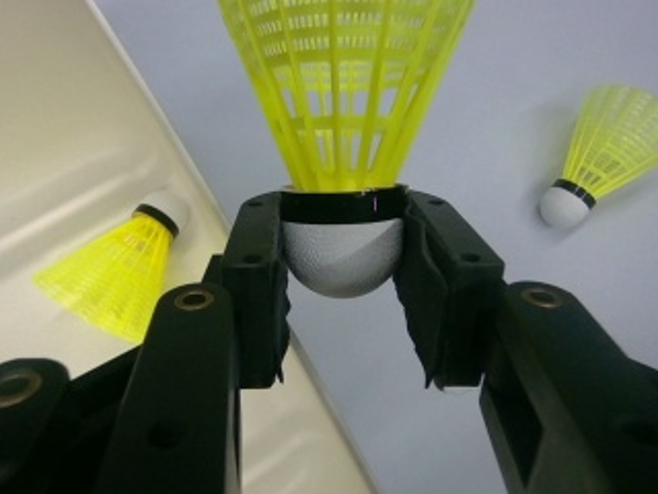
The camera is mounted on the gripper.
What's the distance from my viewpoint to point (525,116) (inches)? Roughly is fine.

roughly 12 inches

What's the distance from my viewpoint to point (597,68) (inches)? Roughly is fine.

roughly 12 inches

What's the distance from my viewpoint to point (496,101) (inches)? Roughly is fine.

roughly 12 inches

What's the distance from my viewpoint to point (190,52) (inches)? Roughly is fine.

roughly 11 inches

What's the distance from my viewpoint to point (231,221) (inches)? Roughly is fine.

roughly 11 inches

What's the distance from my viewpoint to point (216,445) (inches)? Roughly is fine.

roughly 2 inches

